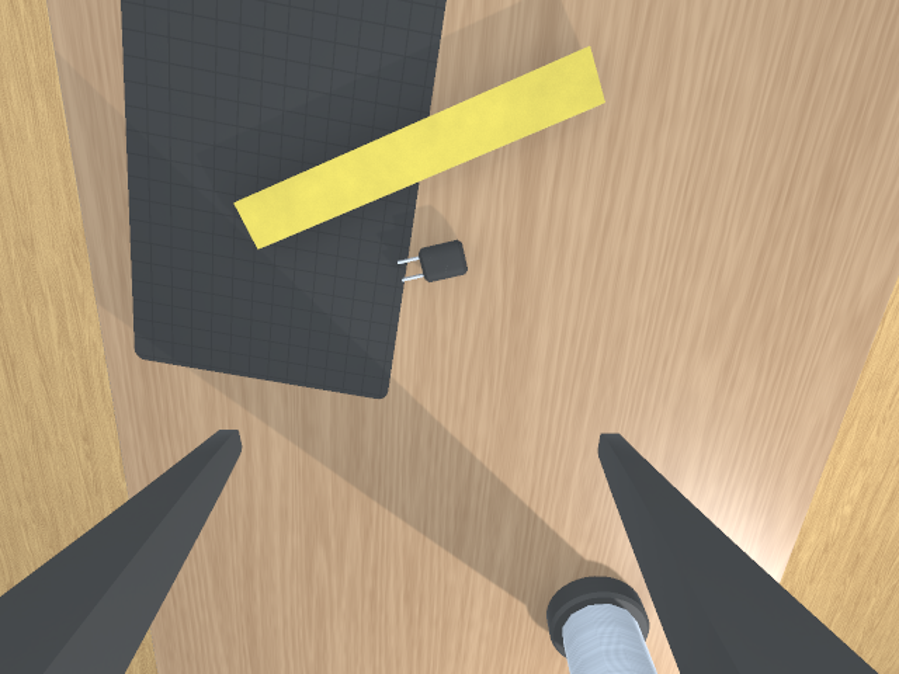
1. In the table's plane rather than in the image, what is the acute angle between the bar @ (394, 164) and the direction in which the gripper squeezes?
22°
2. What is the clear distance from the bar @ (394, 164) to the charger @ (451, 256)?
42 millimeters
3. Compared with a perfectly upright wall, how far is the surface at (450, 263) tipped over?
89°
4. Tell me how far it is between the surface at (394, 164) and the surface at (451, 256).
70 millimeters
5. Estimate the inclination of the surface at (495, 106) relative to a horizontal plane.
0°
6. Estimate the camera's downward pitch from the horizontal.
71°
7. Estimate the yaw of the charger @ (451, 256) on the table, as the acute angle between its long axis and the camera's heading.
73°
